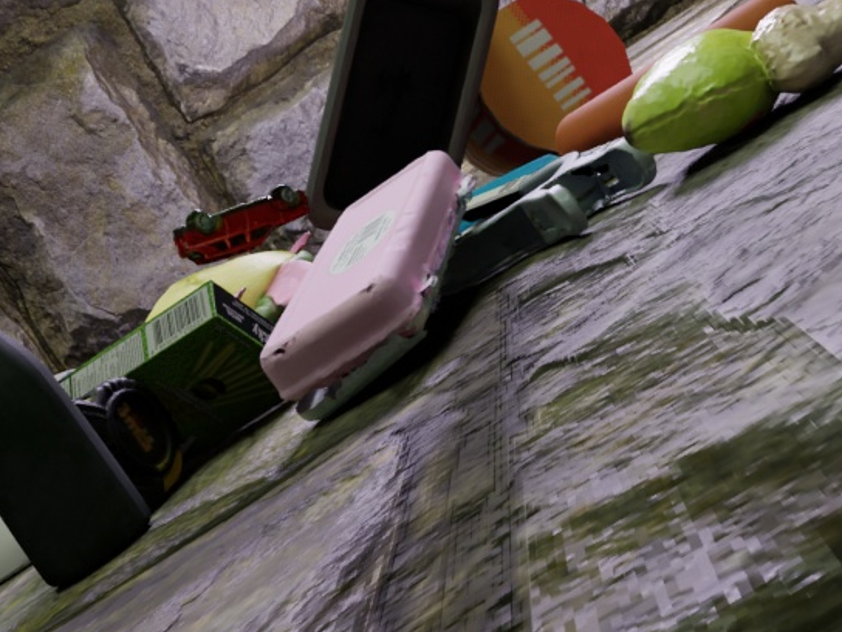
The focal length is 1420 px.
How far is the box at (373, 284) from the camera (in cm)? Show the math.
Edge pixels: (450, 158), (299, 415)
True size ≈ 14.0 cm
Size in the image = √((450 − 299)² + (415 − 158)²) = 298 px
Distance from the camera = focal length × true size / size in the image = 1420 × 14.0 / 298 = 66.7 cm
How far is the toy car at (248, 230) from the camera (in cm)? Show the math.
Edge pixels: (174, 245), (308, 206)
True size ≈ 9.0 cm
Size in the image = √((308 − 174)² + (245 − 206)²) = 140 px
Distance from the camera = focal length × true size / size in the image = 1420 × 9.0 / 140 = 91.3 cm
